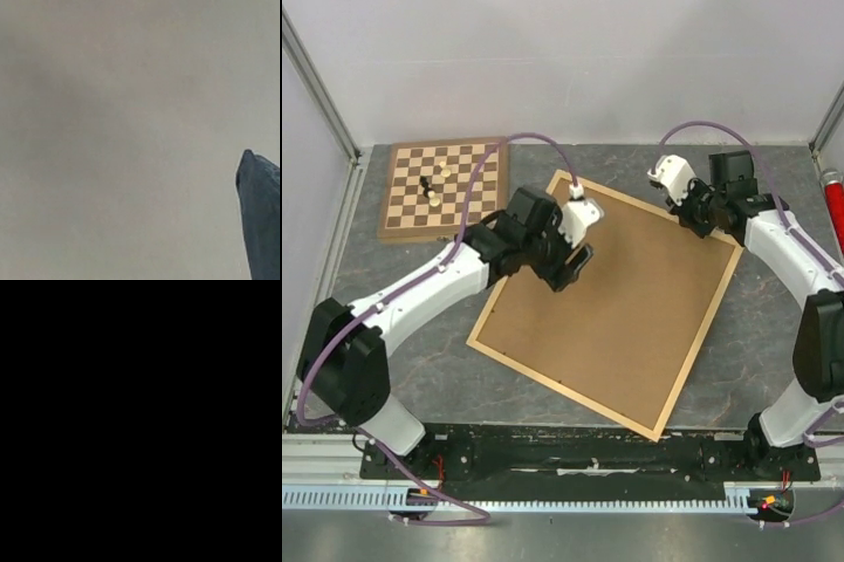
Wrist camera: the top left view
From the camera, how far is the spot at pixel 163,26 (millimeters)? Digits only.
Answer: 274
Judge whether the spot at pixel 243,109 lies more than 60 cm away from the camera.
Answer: No.
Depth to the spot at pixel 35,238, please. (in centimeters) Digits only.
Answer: 29.4
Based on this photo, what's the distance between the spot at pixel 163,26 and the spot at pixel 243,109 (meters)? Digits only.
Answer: 0.055
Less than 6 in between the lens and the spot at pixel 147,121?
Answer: No.
